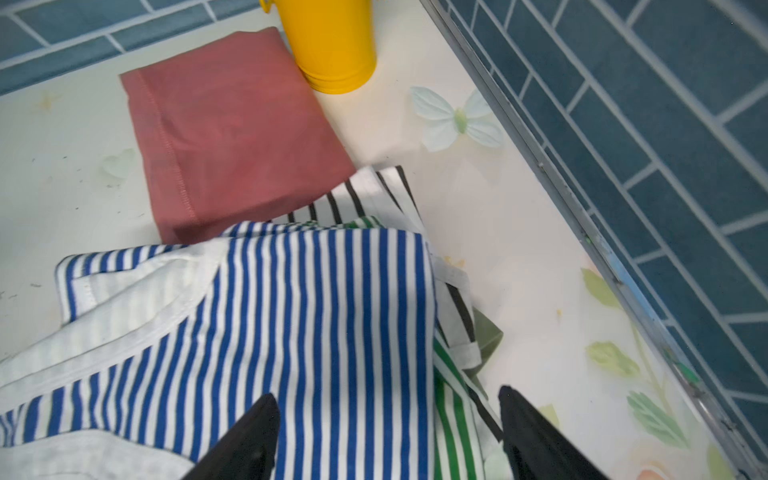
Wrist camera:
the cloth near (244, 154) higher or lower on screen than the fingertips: Higher.
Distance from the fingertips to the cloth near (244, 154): 25.5cm.
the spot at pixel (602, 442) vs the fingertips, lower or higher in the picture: Lower.
